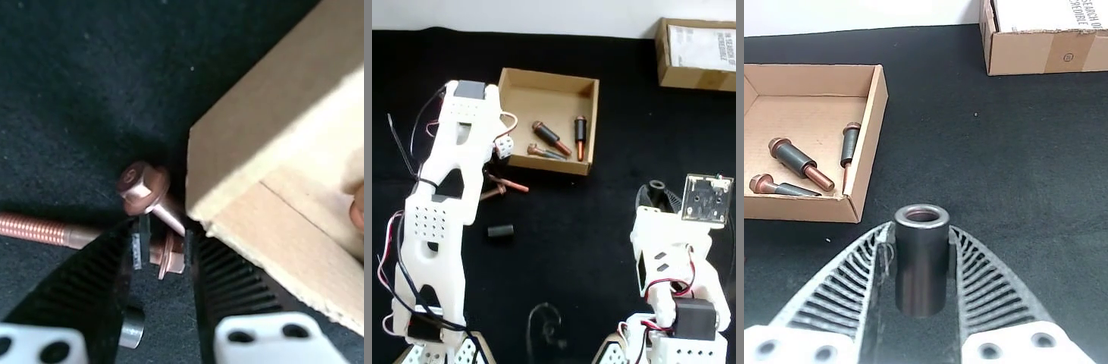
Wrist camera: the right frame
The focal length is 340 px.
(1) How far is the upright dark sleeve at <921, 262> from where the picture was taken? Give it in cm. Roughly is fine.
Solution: 12
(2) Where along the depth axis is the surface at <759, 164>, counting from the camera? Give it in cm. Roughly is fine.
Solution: 32
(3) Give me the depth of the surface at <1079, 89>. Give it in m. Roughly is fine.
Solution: 0.36
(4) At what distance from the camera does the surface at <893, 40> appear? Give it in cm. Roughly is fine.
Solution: 44
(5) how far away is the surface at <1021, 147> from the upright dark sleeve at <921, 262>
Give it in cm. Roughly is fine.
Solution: 23
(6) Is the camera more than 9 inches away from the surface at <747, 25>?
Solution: yes
